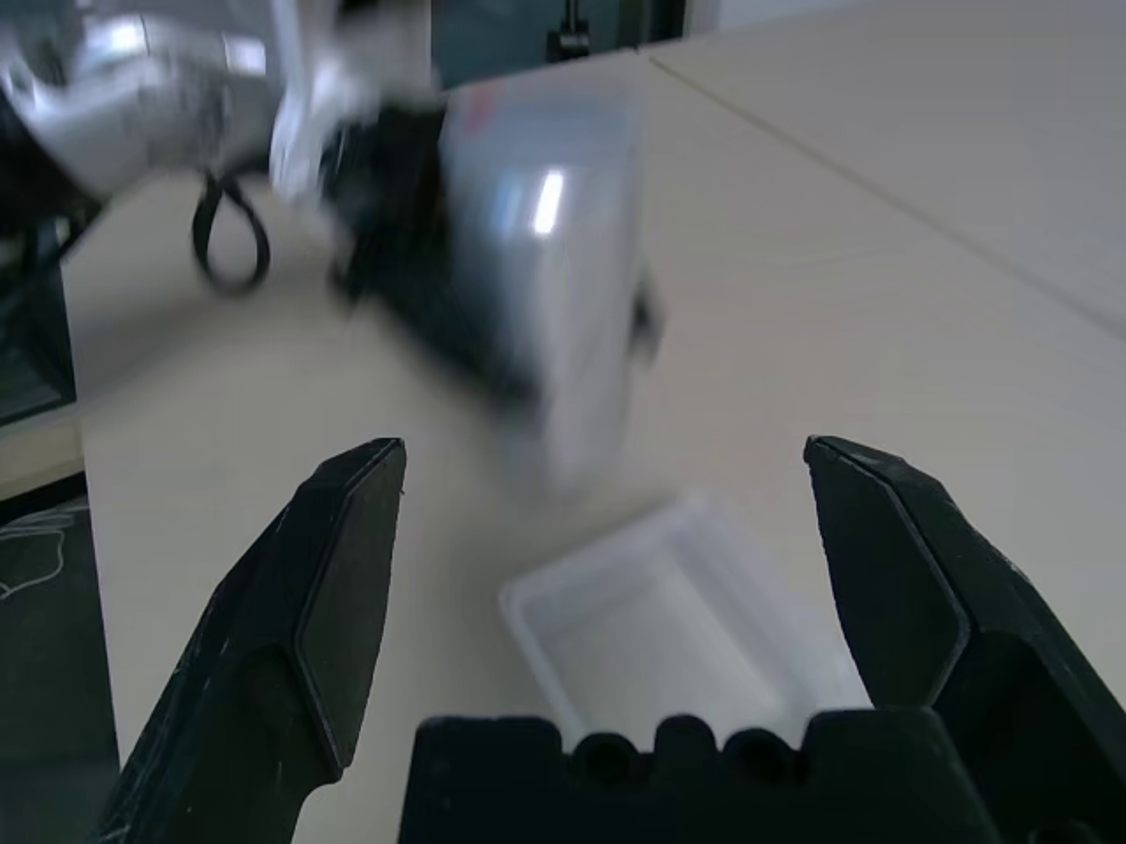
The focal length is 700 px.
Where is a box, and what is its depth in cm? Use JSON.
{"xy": [679, 626], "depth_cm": 30.9}
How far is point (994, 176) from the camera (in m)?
0.59
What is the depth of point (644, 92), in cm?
75.2
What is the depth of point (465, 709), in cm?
28.5
